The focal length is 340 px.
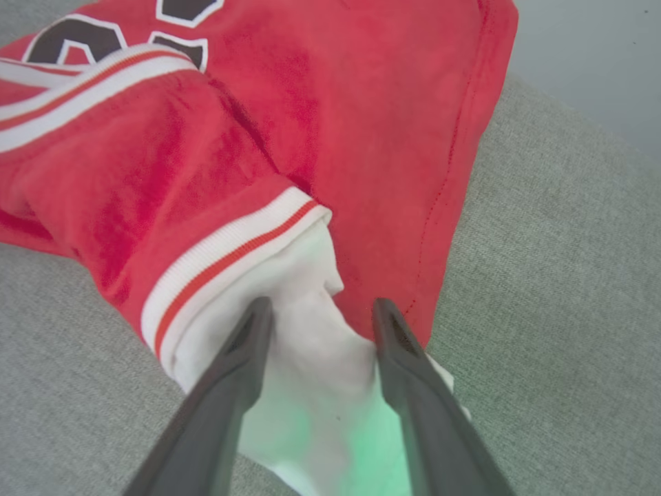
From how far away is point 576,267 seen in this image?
16.6cm

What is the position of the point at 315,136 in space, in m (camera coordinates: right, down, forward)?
(-0.007, -0.049, 0.150)

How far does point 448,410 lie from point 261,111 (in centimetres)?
13.6

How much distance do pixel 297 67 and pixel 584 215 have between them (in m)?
0.157

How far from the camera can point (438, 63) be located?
0.163 m

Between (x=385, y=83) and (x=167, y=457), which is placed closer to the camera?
(x=167, y=457)

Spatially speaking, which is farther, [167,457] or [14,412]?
[14,412]

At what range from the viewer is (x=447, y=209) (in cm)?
16.1

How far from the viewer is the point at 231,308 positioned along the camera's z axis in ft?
0.333

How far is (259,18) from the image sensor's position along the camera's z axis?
15.8 cm

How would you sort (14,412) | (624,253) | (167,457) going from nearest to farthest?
(167,457), (14,412), (624,253)

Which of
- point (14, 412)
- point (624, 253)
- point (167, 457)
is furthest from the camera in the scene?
point (624, 253)

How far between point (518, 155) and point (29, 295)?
23.2 cm

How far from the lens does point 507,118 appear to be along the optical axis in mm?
180

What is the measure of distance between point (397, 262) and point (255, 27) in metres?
0.127

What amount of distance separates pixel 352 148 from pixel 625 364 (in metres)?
0.159

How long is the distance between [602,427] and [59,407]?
8.97 inches

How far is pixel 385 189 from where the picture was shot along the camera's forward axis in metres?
0.152

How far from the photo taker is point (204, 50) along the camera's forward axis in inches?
6.12

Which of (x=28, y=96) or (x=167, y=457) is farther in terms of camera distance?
(x=28, y=96)

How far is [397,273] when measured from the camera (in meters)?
0.148

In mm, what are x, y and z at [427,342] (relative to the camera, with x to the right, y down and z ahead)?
(41, 40, 146)

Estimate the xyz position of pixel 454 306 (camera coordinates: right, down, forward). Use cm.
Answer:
(5.4, 2.6, 15.3)
